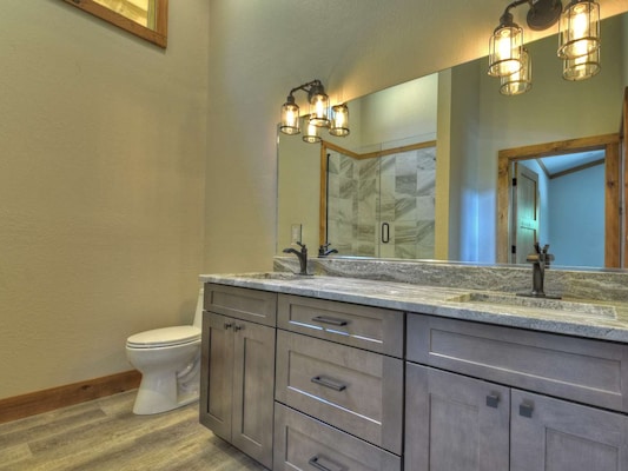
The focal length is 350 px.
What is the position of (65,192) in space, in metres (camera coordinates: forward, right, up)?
(2.40, -1.62, 0.28)

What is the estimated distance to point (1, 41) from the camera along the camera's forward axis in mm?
2173

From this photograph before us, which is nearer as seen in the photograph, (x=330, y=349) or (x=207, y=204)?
(x=330, y=349)

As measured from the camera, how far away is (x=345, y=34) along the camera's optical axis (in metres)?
2.08

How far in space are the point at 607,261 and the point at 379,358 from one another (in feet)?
3.10

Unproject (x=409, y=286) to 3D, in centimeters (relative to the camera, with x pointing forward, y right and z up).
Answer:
(165, 47, -25)

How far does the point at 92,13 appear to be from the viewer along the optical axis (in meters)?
2.50

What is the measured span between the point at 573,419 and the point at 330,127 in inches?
74.3

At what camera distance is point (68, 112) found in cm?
241

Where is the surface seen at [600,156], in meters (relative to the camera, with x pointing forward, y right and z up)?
(1.29, 1.13, 0.31)

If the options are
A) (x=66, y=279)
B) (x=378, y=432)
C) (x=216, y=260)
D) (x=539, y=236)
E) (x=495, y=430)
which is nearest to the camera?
(x=495, y=430)

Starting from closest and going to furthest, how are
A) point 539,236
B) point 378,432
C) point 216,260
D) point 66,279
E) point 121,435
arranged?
point 378,432, point 539,236, point 121,435, point 66,279, point 216,260

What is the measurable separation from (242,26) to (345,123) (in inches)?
53.4

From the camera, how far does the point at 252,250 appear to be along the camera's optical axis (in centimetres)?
262

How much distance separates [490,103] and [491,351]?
1184mm

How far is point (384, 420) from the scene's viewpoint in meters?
1.16

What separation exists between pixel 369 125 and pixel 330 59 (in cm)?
52

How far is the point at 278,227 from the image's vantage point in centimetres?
245

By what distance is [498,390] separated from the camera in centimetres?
92

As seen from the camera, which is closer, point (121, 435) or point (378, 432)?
point (378, 432)

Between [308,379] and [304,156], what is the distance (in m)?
1.49

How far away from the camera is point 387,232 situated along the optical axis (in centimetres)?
195
